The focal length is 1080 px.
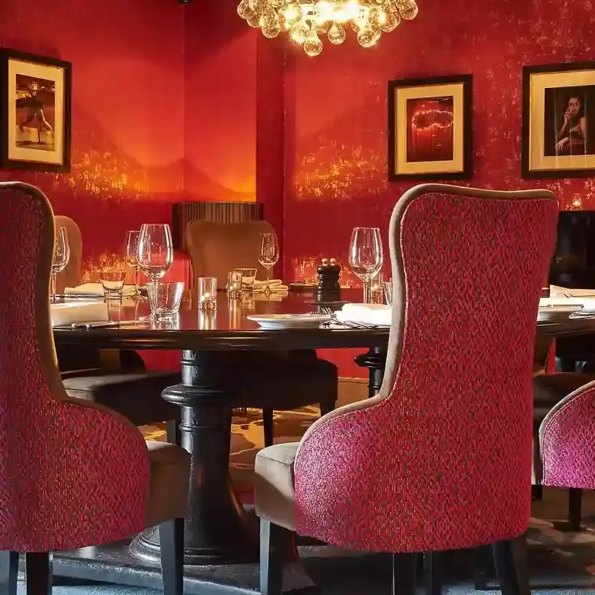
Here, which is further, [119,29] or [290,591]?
[119,29]

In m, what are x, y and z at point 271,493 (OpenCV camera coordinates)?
(-0.05, 0.40, 2.17)

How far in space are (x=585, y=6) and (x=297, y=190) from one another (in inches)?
80.9

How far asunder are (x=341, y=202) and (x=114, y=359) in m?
3.09

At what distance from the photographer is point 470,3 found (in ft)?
20.9

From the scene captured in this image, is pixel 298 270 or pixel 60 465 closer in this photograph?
pixel 60 465

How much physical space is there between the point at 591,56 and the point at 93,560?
4.47 metres

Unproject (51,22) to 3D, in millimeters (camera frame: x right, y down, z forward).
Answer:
(-1342, -1498, 5949)

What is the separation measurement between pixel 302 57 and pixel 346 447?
5224mm

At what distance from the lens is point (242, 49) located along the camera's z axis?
6738mm

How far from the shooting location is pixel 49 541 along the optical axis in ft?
6.34

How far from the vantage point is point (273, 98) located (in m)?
6.84

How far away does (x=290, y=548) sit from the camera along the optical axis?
271cm

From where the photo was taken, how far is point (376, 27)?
176 inches

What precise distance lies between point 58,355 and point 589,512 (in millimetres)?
1908

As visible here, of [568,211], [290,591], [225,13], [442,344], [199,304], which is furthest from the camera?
[225,13]

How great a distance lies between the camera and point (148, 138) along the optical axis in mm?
6711

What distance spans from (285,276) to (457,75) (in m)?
1.66

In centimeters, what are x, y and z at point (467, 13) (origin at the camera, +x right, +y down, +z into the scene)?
(100, -166, 637)

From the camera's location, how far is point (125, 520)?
202 cm

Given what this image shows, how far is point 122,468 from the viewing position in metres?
2.00

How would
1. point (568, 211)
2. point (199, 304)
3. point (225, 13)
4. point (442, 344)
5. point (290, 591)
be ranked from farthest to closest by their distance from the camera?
1. point (225, 13)
2. point (568, 211)
3. point (199, 304)
4. point (290, 591)
5. point (442, 344)

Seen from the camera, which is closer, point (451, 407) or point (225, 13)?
point (451, 407)
